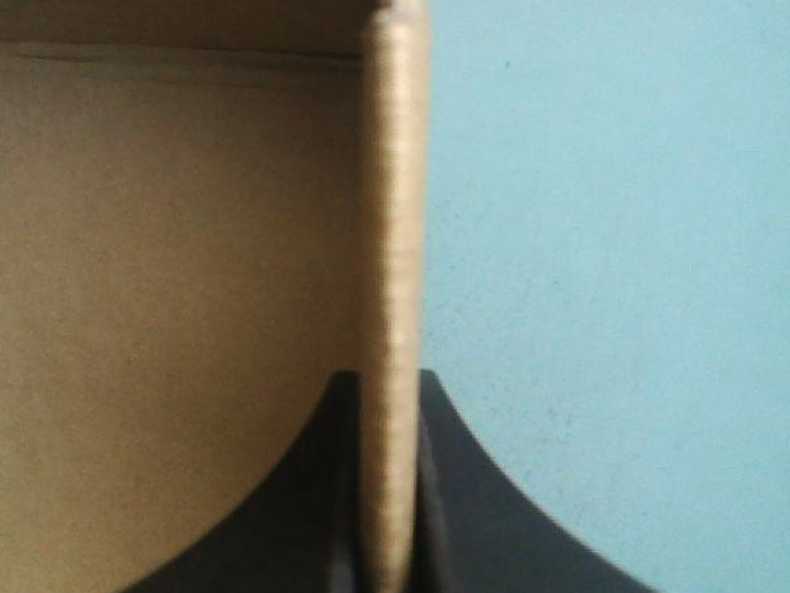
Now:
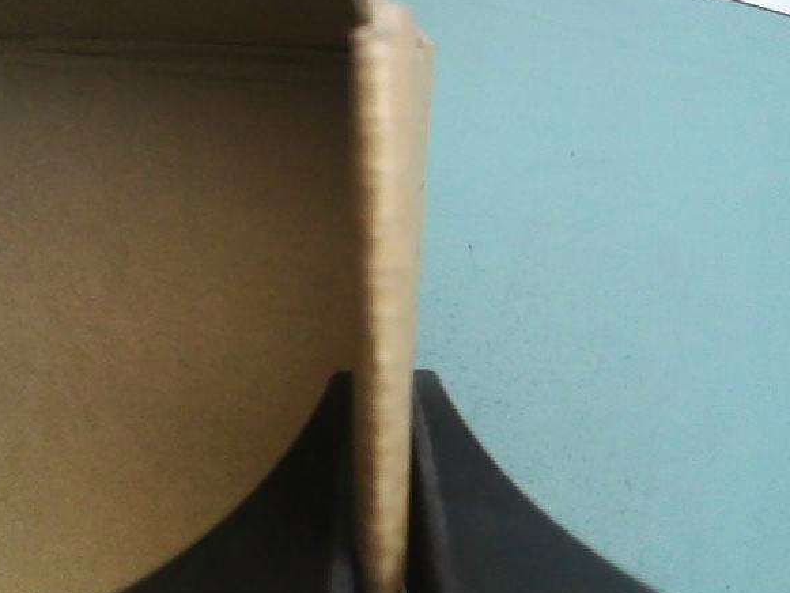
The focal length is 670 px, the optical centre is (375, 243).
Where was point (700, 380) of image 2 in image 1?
[629, 305]
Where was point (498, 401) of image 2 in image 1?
[420, 330]
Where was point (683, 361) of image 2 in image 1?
[612, 285]
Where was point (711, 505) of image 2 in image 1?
[634, 431]
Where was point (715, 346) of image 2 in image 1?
[646, 270]
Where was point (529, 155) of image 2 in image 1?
[461, 61]
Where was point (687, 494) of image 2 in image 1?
[610, 421]
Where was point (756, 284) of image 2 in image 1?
[690, 206]
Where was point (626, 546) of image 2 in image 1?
[547, 475]
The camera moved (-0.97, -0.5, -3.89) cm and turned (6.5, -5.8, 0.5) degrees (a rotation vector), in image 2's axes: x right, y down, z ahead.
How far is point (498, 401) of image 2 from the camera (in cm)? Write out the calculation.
Match in image 1: (420, 330)
Lens distortion: small
With the camera's turn undone = (420, 330) rotated by (-6.5, 5.8, -0.5) degrees = (492, 410)
Shift in y = 410 − 401 = 9 px, too small to triangulate
Depth by eye ≈ 37.0 cm
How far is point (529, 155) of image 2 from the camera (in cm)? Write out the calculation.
Match in image 1: (461, 61)
Lens distortion: small
With the camera's turn undone = (461, 61) rotated by (-6.5, 5.8, -0.5) degrees = (527, 137)
Shift in y = 137 − 155 = -18 px
Pixels from centre = 137 − 243 = -106 px
Depth = (focal length × move down − pixels from centre × move ahead) ÷ shift = (670 × (-0.5) − (-106) × (-3.89)) ÷ (-18) = (-335 − 412.34) ÷ (-18) = -747.34 ÷ (-18) = 41.5 cm
